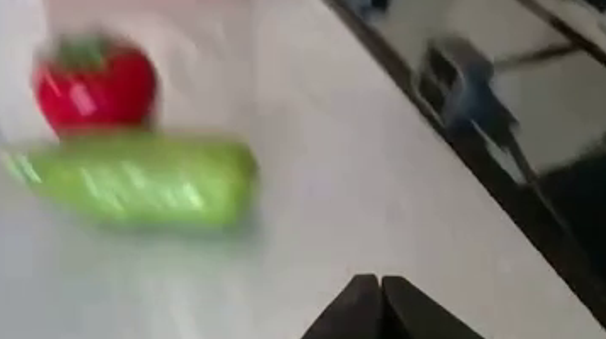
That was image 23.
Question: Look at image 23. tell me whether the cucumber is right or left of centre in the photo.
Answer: left

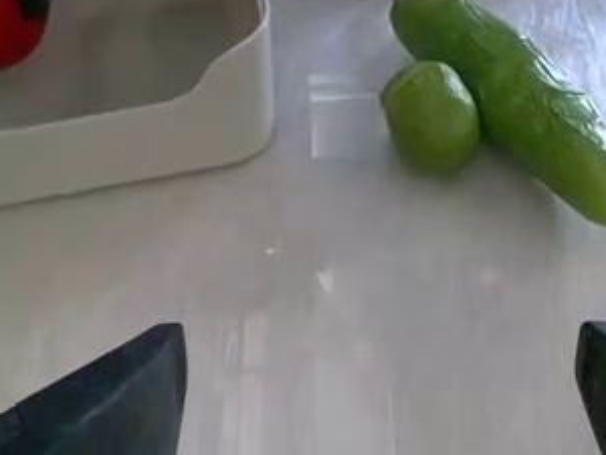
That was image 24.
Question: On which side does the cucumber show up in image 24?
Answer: right

